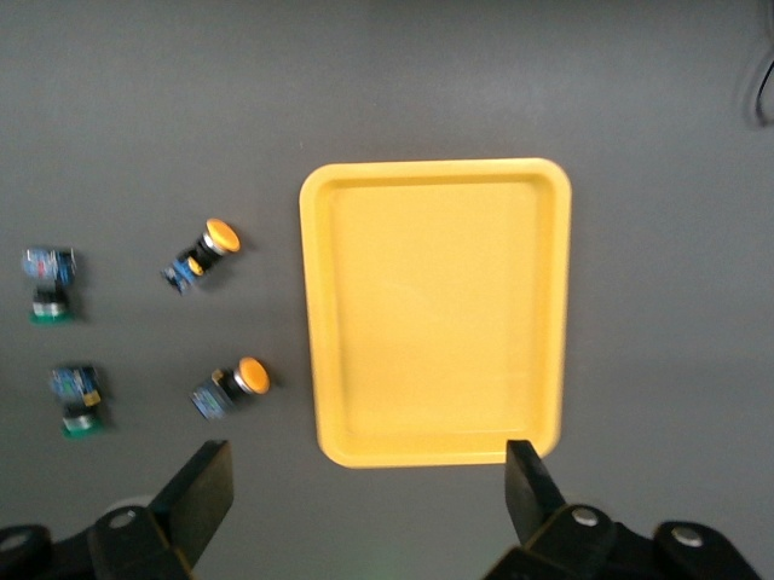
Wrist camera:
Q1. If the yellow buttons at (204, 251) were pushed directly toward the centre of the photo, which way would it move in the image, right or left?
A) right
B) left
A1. A

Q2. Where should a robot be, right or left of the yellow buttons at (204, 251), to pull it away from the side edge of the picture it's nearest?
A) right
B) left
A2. A

